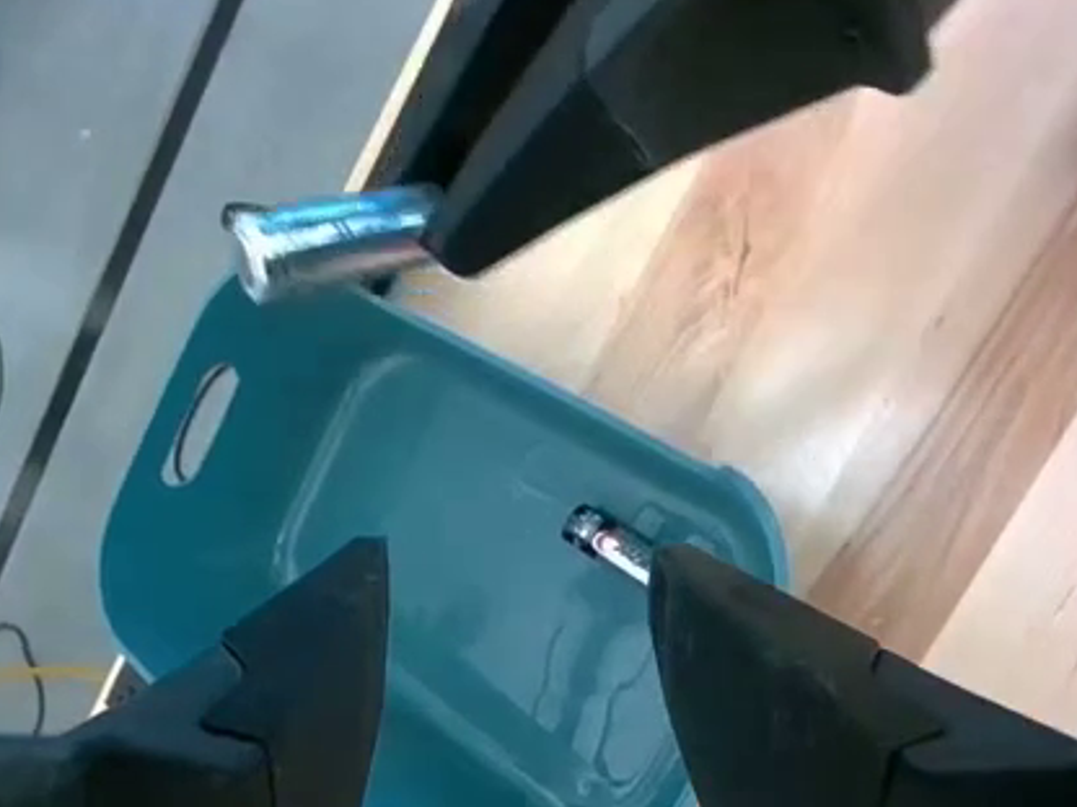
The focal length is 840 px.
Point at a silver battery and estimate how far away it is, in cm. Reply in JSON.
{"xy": [335, 239], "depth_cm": 13.2}
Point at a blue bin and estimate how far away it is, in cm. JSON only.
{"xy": [399, 441], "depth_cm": 32.8}
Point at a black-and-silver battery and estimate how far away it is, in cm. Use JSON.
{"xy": [594, 531], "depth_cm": 27.3}
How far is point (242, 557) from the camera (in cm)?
32.7
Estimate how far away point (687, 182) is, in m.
0.286
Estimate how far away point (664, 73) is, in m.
0.126
